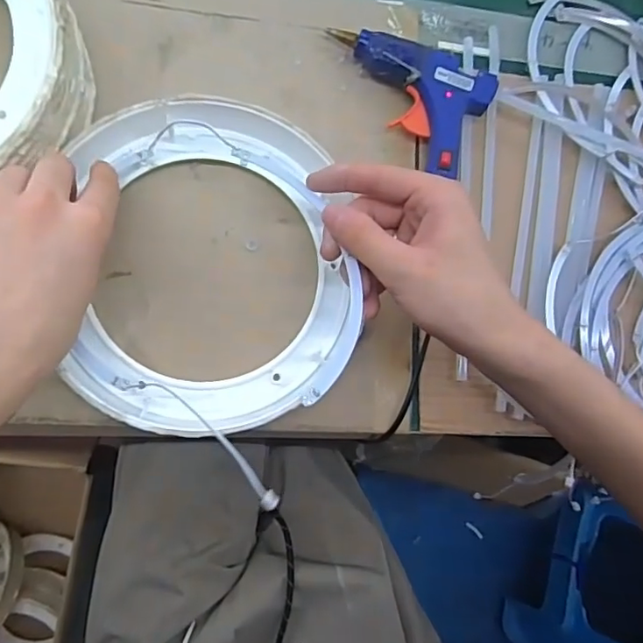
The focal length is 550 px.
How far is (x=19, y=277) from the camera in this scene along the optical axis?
26.5cm

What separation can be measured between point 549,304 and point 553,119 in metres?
0.149

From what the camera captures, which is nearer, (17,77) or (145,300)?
(17,77)

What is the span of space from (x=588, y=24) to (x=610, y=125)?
0.312 ft

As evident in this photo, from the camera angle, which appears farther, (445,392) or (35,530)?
(35,530)

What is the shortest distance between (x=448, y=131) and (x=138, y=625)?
1.433ft

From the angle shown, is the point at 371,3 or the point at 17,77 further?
the point at 371,3

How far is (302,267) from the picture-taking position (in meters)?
0.384

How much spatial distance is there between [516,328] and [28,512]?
105.4 cm

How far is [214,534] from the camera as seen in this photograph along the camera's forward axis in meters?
0.441

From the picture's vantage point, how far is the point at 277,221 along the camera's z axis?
388mm

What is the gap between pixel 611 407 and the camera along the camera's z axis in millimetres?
293

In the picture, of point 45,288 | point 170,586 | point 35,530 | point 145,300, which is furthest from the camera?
point 35,530

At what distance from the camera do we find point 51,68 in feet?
1.028

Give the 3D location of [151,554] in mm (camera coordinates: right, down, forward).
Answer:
(-132, 180, 424)

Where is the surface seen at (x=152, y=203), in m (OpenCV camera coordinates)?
(-0.116, -0.081, 0.378)

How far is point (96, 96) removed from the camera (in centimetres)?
37.9

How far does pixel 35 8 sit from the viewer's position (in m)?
0.316

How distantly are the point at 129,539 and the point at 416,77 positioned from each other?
1.362ft

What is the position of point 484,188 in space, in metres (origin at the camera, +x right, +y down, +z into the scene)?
(0.125, -0.102, 0.420)

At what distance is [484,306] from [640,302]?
0.208 metres

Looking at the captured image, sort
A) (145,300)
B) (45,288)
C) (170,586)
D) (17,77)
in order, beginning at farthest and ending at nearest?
(170,586), (145,300), (17,77), (45,288)

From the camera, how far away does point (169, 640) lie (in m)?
0.419
